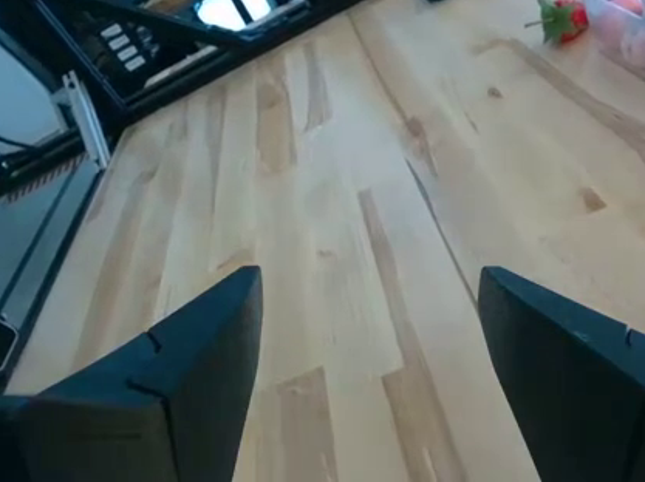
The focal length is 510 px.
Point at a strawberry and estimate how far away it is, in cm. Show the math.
Position in the image: (563, 20)
Endpoints: (556, 0), (556, 42)
Size in pixels = 42 - 0 = 42 px
Real size ~ 3.2 cm
Depth = focal length * real size / size in pixels = 510 * 3.2 / 42 = 38.9 cm
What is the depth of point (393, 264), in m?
0.307
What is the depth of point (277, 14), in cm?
75.3
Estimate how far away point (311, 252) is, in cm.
35.0
